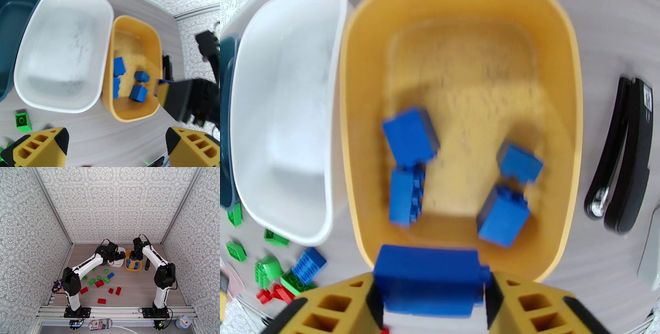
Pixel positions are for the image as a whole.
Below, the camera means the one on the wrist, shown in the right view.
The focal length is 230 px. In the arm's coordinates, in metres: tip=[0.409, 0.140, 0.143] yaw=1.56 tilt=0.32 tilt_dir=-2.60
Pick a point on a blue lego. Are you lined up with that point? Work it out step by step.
Blue lego: pixel (429, 285)
Where the gripper would land: (443, 283)
Offset right in the image ≈ -0.003 m
Offset up in the image ≈ 0.009 m
Image right, in the arm's axes = (cos(yaw), sin(yaw)) = (cos(1.56), sin(1.56)) = (0.011, 1.000)
Image up, in the arm's axes = (-sin(yaw), cos(yaw)) = (-1.000, 0.011)
Move = offset right × image right + offset up × image up = -0.003 × (0.011, 1.000) + 0.009 × (-1.000, 0.011) = (-0.009, -0.003) m
New position = tip + move = (0.409, 0.140) + (-0.009, -0.003) = (0.400, 0.137) m
Distance to move = √((-0.009)² + (-0.003)²) = 0.009 m
Lined up (within 0.02 m)? 0.009 < 0.02, so yes
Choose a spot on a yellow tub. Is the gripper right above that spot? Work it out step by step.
Yellow tub: pixel (572, 110)
Where the gripper would land: (443, 283)
Offset right in the image ≈ 0.075 m
Offset up in the image ≈ 0.077 m
Image right, in the arm's axes = (cos(yaw), sin(yaw)) = (cos(1.56), sin(1.56)) = (0.011, 1.000)
Image up, in the arm's axes = (-sin(yaw), cos(yaw)) = (-1.000, 0.011)
Move = offset right × image right + offset up × image up = 0.075 × (0.011, 1.000) + 0.077 × (-1.000, 0.011) = (-0.076, 0.076) m
New position = tip + move = (0.409, 0.140) + (-0.076, 0.076) = (0.333, 0.216) m
Distance to move = √((-0.076)² + 0.076²) = 0.107 m
Lined up (within 0.02 m)? 0.107 ≥ 0.02, so no
